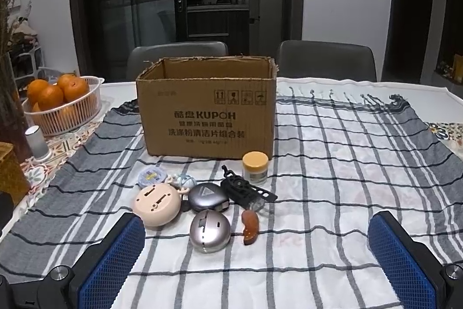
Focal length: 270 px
Q1. For my depth test, please say which of the grey pebble case located at <206, 196> and the open cardboard box located at <208, 115> is the farther object.
A1. open cardboard box

Q2. Would the silver round case located at <209, 230> go between two walls 4.1 centimeters apart?
A2. No.

Q3. What is the Euclidean distance between the silver round case located at <209, 230> and the black clip located at <245, 189>? [cm] Just the number.
A3. 9

Q4. Pick the farther one: the silver round case located at <209, 230> or the black clip located at <245, 189>.
A4. black clip

Q5. Depth estimate for the yellow-lidded jar located at <255, 167>, please. [cm] Just the number.
A5. 41

